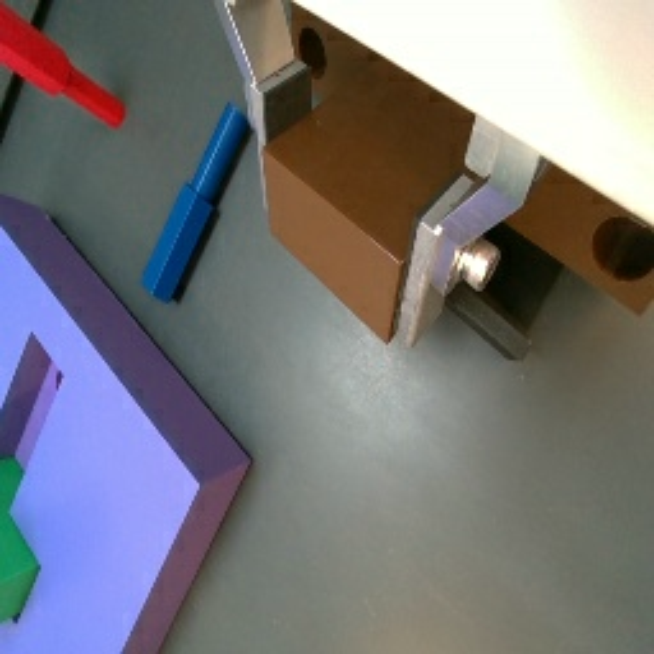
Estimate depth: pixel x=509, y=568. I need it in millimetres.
192

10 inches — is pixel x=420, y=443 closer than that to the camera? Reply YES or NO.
YES

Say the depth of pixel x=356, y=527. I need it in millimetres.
218

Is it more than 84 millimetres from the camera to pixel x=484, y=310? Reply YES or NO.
YES

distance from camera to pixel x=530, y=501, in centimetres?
19.0

